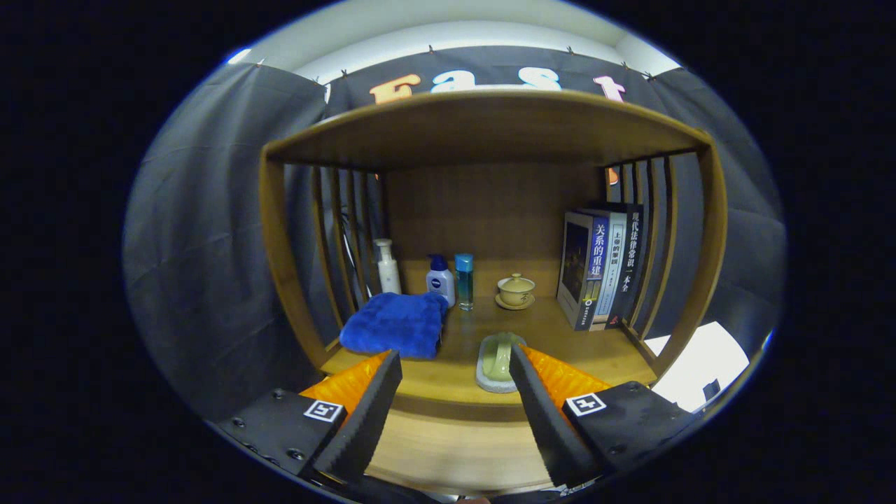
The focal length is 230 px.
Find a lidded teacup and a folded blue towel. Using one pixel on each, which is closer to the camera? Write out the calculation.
Lidded teacup: at (516, 289), depth ≈ 48.5 cm
Folded blue towel: at (395, 323), depth ≈ 37.1 cm
Depths: 37.1 < 48.5
Closer to the camera: folded blue towel
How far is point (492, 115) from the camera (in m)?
0.205
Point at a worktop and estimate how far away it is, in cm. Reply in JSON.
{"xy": [449, 381], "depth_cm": 29.7}
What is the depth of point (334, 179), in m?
0.350
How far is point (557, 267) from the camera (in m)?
0.546
